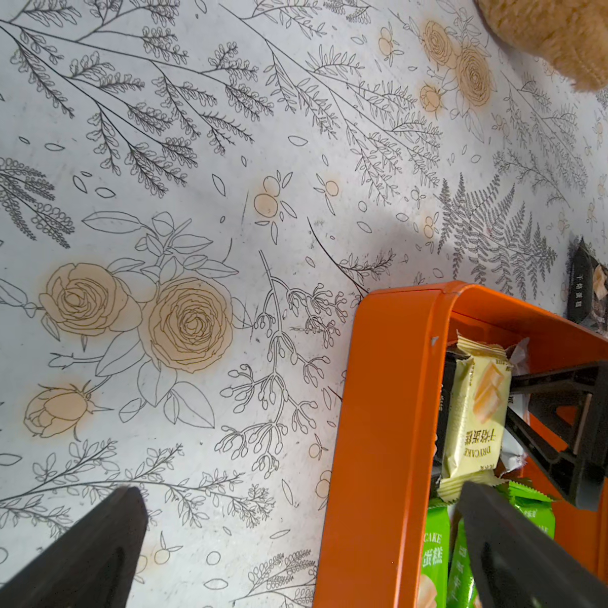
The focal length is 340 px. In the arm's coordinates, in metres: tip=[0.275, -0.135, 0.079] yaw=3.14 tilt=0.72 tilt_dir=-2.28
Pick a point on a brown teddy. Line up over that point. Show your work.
Brown teddy: pixel (571, 32)
Where the gripper would land: (216, 431)
Offset right in the image: about 0.213 m
Offset up in the image: about 0.222 m
Image right, in the arm's axes = (cos(yaw), sin(yaw)) = (cos(3.14), sin(3.14)) = (-1.000, 0.002)
Image up, in the arm's axes = (-sin(yaw), cos(yaw)) = (-0.002, -1.000)
Move = offset right * image right + offset up * image up = 0.213 * (-1.000, 0.002) + 0.222 * (-0.002, -1.000) = (-0.213, -0.222) m
Goal = tip + move = (0.275, -0.135) + (-0.213, -0.222) = (0.062, -0.357) m
Length of the move = sqrt((-0.213)^2 + (-0.222)^2) = 0.308 m
Lined up to begin with (within 0.02 m)? 0.308 >= 0.02, so no
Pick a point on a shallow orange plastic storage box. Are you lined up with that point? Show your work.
Shallow orange plastic storage box: pixel (409, 321)
Where the gripper would land: (216, 431)
Offset right in the image: about 0.081 m
Offset up in the image: about 0.047 m
Image right, in the arm's axes = (cos(yaw), sin(yaw)) = (cos(3.14), sin(3.14)) = (-1.000, 0.002)
Image up, in the arm's axes = (-sin(yaw), cos(yaw)) = (-0.002, -1.000)
Move = offset right * image right + offset up * image up = 0.081 * (-1.000, 0.002) + 0.047 * (-0.002, -1.000) = (-0.081, -0.047) m
Goal = tip + move = (0.275, -0.135) + (-0.081, -0.047) = (0.194, -0.182) m
Length of the move = sqrt((-0.081)^2 + (-0.047)^2) = 0.094 m
Lined up (within 0.02 m)? 0.094 >= 0.02, so no
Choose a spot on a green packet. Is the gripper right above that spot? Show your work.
Green packet: pixel (527, 499)
Where the gripper would land: (216, 431)
Offset right in the image: about 0.201 m
Offset up in the image: about -0.063 m
Image right, in the arm's axes = (cos(yaw), sin(yaw)) = (cos(3.14), sin(3.14)) = (-1.000, 0.002)
Image up, in the arm's axes = (-sin(yaw), cos(yaw)) = (-0.002, -1.000)
Move = offset right * image right + offset up * image up = 0.201 * (-1.000, 0.002) + (-0.063) * (-0.002, -1.000) = (-0.201, 0.063) m
Goal = tip + move = (0.275, -0.135) + (-0.201, 0.063) = (0.074, -0.072) m
Length of the move = sqrt((-0.201)^2 + 0.063^2) = 0.211 m
Lined up (within 0.02 m)? 0.211 >= 0.02, so no
